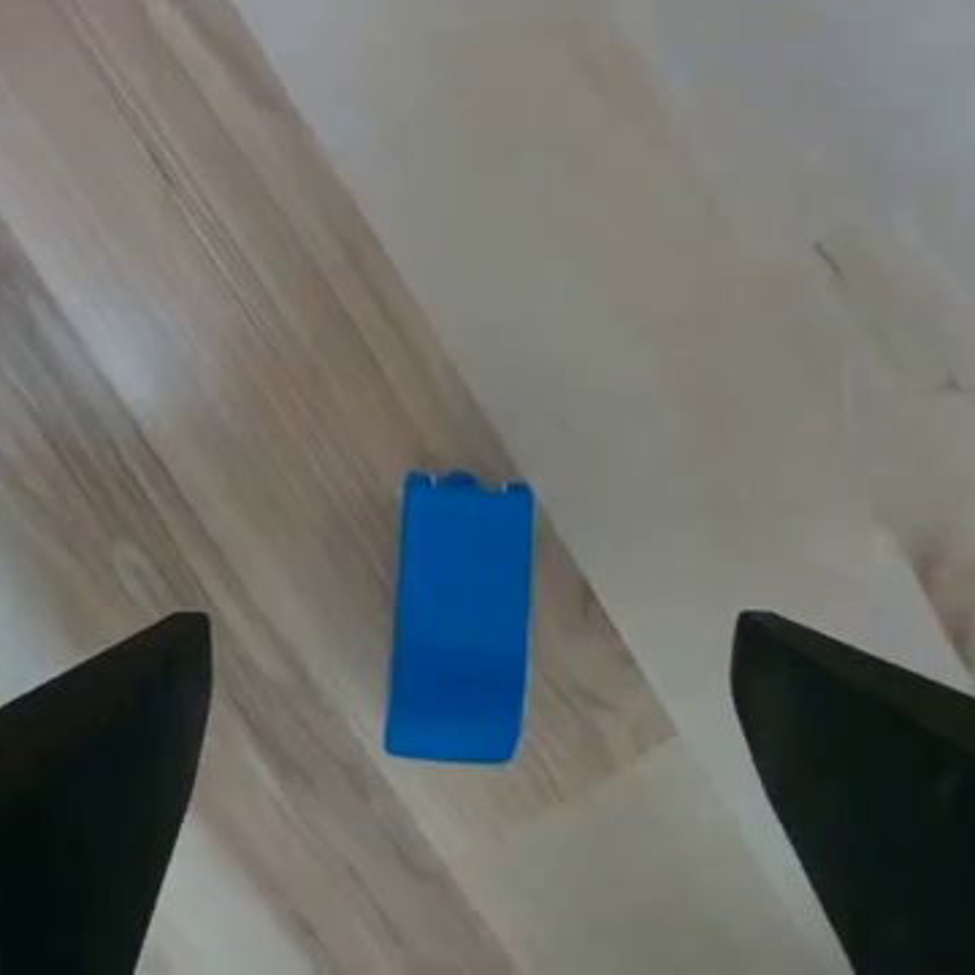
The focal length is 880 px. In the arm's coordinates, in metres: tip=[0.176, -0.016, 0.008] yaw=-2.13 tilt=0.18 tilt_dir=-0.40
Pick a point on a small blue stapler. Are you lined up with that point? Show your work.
Small blue stapler: at (467, 621)
Where the gripper would land: (477, 638)
Offset right in the image ≈ -0.002 m
Offset up in the image ≈ 0.003 m
Image right, in the arm's axes = (cos(yaw), sin(yaw)) = (cos(-2.13), sin(-2.13)) = (-0.531, -0.848)
Image up, in the arm's axes = (-sin(yaw), cos(yaw)) = (0.848, -0.531)
Move = offset right * image right + offset up * image up = -0.002 * (-0.531, -0.848) + 0.003 * (0.848, -0.531) = (0.004, 0.000) m
Goal = tip + move = (0.176, -0.016) + (0.004, 0.000) = (0.180, -0.016) m
Length of the move = sqrt(0.004^2 + 0.000^2) = 0.004 m
Lined up (within 0.02 m)? 0.004 < 0.02, so yes
